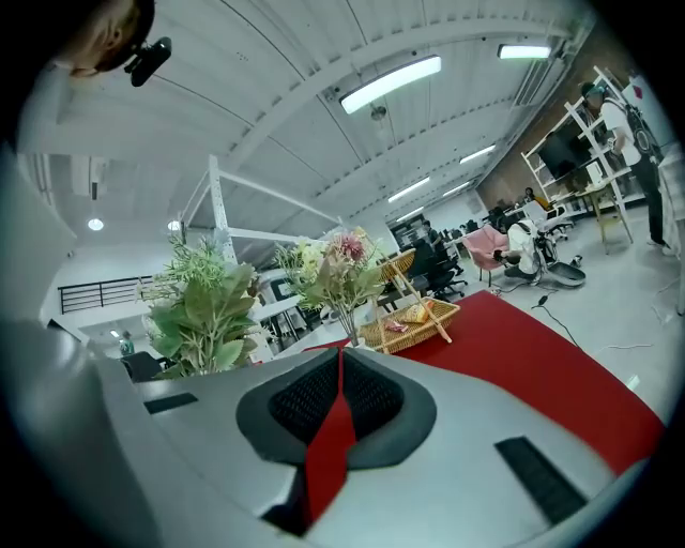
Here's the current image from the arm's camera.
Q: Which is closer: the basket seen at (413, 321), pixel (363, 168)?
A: the basket seen at (413, 321)
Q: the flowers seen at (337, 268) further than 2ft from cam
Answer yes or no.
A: no
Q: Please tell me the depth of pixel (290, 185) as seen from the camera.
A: 8.2ft
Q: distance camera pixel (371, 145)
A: 7.5ft
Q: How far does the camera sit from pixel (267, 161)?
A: 5.9ft
